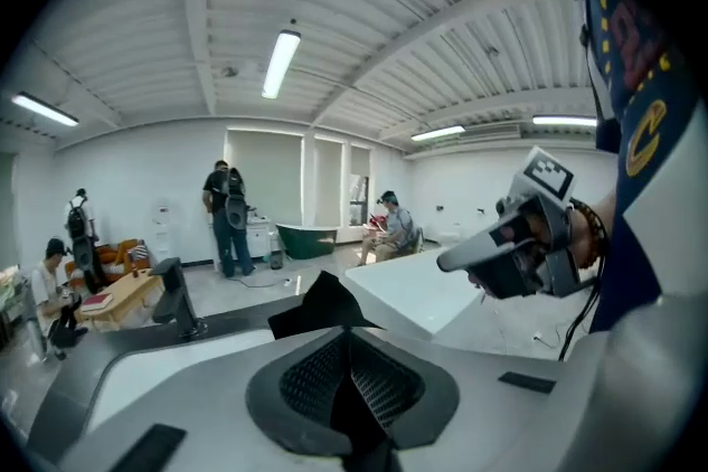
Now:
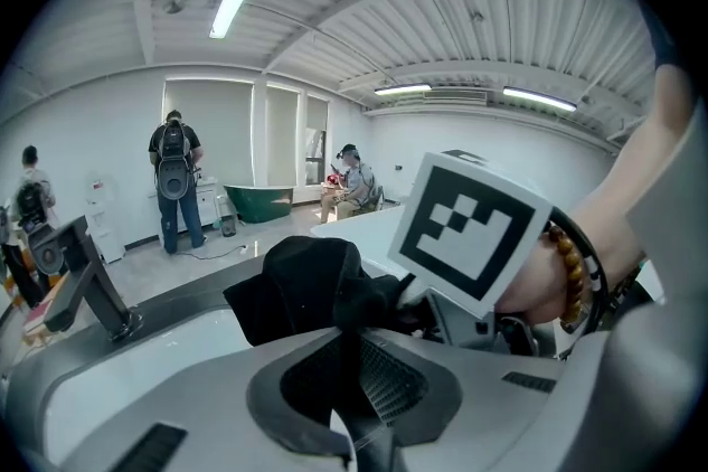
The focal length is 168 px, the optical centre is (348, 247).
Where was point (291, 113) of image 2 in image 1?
[337, 161]
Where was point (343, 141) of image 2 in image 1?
[384, 186]
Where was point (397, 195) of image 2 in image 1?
[438, 235]
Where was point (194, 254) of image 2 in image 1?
[243, 281]
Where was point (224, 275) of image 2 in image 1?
[270, 306]
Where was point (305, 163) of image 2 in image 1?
[350, 206]
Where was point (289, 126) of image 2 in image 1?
[335, 173]
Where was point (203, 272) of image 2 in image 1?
[249, 298]
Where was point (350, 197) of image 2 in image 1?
[388, 240]
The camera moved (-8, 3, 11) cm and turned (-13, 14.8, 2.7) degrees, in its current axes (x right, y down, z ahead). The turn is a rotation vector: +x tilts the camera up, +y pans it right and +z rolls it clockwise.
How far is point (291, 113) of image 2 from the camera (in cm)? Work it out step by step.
Same point in image 1: (337, 161)
Lens distortion: too large to triangulate
Estimated depth: about 292.2 cm
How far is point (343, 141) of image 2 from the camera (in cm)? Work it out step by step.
Same point in image 1: (384, 186)
Lens distortion: too large to triangulate
Estimated depth: about 408.3 cm
